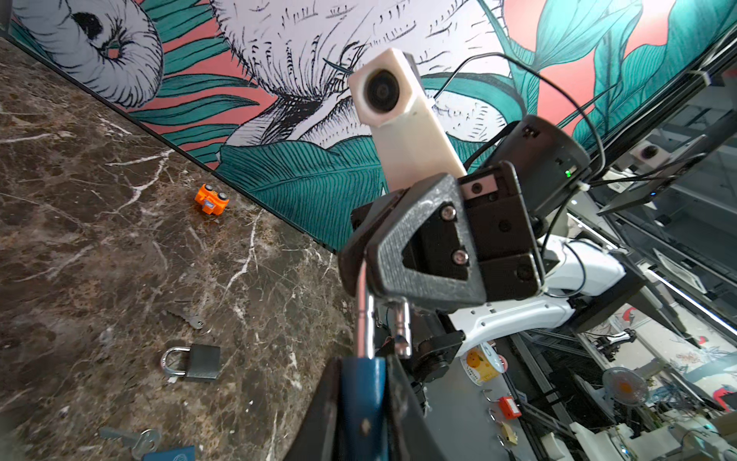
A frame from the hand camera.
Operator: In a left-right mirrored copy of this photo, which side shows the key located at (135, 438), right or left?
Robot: right
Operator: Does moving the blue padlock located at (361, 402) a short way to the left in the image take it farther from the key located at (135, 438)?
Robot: no
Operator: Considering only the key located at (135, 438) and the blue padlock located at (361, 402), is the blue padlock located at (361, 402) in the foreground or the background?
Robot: the foreground
